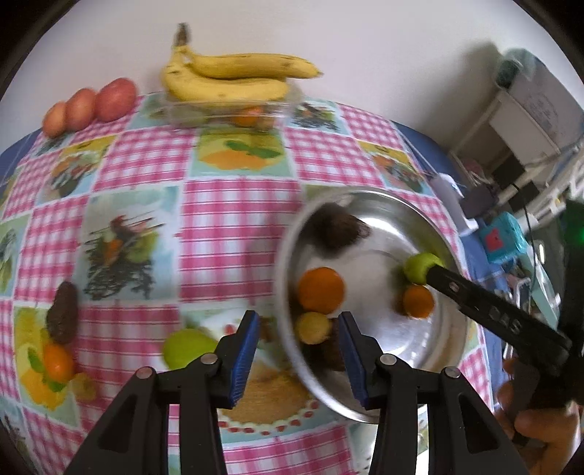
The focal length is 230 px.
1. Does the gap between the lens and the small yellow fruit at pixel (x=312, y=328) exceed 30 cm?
No
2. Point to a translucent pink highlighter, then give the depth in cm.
This image doesn't seem to have a translucent pink highlighter in it.
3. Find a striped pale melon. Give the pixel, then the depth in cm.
I'd need a view that shows the striped pale melon, and this one doesn't.
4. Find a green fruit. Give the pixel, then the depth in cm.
(x=186, y=347), 12.7 cm
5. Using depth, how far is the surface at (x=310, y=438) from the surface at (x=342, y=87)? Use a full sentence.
A straight line from the surface at (x=310, y=438) to the surface at (x=342, y=87) would be 54.4 cm long.
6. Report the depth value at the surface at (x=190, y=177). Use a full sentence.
By my estimate, the surface at (x=190, y=177) is 21.0 cm from the camera.
